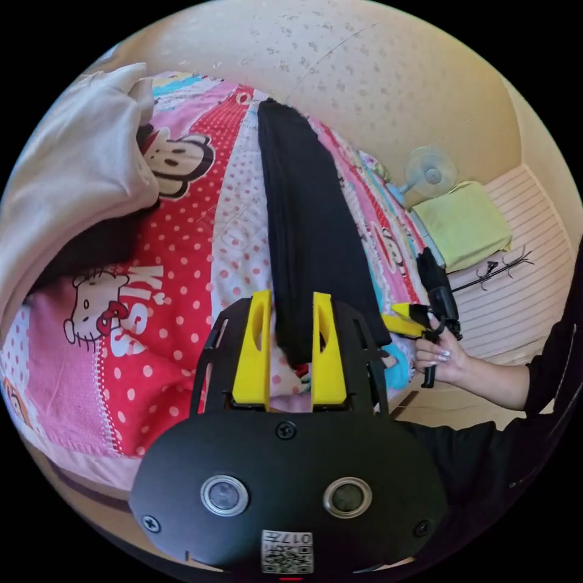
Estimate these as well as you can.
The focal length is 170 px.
How much larger is the depth of the spot at (384, 296) than that of the spot at (167, 346) in meters? Just the number.
0.221
Please estimate how far the spot at (351, 367) lies from the spot at (384, 296). Measure in meters. Just the number.
0.332
The cartoon-print bed cover at (182, 292) — depth in meters? Just the number.
0.158
what depth is the spot at (262, 285) at
Measure in meters. Just the number.
0.209
